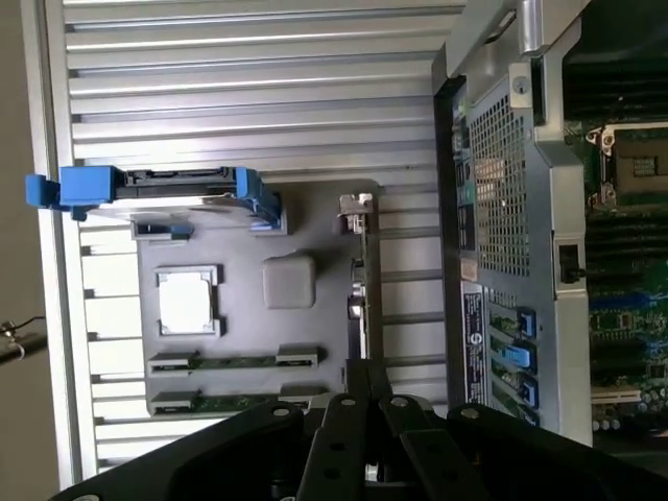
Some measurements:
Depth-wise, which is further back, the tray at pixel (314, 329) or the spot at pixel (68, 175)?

tray at pixel (314, 329)

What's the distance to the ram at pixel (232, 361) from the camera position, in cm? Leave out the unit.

36.6

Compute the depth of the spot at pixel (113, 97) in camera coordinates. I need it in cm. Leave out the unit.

37.3

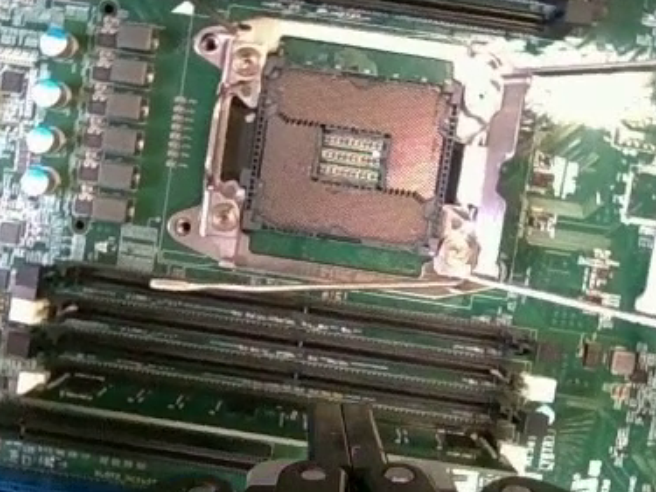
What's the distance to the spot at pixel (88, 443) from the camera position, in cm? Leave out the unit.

20.4

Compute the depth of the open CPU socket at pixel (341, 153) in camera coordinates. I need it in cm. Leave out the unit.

20.7

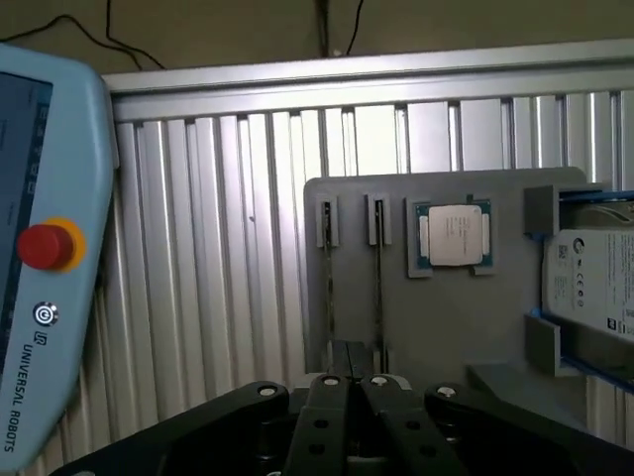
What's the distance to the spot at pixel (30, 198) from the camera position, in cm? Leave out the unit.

26.6

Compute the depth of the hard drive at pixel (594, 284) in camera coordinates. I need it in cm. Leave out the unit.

22.8

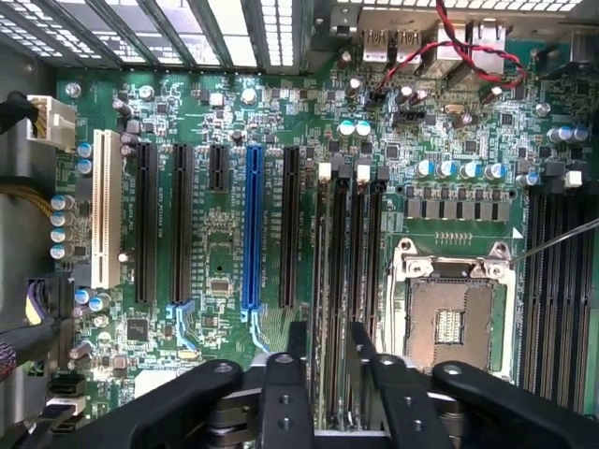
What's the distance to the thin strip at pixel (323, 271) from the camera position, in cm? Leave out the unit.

21.2

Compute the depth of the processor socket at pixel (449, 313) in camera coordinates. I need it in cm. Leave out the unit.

21.5

